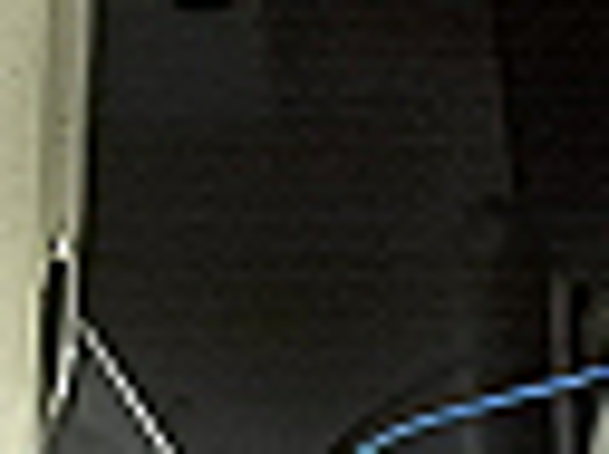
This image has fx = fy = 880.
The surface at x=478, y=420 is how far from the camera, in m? 0.427 m
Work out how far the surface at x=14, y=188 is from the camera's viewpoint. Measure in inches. 28.4 in
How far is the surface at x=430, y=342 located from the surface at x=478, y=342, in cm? 2.5 cm
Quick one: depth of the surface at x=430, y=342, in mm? 440 mm
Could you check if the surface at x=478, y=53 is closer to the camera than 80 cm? Yes
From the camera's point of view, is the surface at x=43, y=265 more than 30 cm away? Yes
